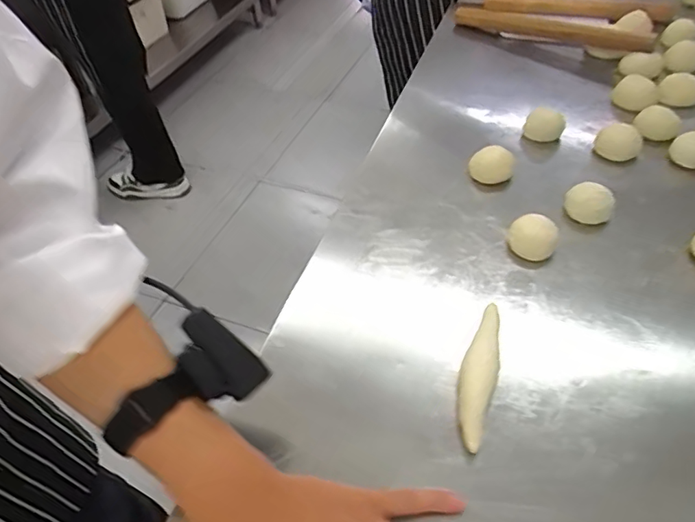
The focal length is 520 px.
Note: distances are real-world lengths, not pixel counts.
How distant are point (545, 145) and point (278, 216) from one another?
1.448 metres

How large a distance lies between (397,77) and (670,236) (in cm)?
114.3

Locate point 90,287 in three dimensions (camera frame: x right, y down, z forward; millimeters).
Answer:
(-153, 16, 313)

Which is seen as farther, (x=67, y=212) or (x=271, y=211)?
(x=271, y=211)

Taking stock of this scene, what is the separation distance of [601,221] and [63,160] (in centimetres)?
49.7

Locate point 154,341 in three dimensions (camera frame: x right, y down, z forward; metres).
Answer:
(-0.129, 0.054, 0.348)

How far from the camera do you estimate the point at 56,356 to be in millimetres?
306

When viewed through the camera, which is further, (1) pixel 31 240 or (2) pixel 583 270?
(2) pixel 583 270

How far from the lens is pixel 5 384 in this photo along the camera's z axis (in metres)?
0.587

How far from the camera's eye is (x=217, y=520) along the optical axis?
30.9 cm

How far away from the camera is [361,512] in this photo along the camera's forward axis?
13.07 inches

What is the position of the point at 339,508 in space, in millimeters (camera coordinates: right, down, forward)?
(-5, 160, 331)

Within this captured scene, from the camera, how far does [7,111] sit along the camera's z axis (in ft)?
0.914

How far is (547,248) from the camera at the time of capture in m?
0.516

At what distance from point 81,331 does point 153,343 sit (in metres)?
0.050

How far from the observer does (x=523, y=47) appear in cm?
86.6

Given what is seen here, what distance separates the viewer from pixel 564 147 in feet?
2.191

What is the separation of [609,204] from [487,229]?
0.127m

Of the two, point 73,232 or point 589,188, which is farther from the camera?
point 589,188

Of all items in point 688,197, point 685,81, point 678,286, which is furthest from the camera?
point 685,81

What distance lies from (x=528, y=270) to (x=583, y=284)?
59mm

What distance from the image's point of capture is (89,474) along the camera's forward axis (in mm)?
693

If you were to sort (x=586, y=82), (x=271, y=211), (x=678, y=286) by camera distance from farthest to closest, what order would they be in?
1. (x=271, y=211)
2. (x=586, y=82)
3. (x=678, y=286)
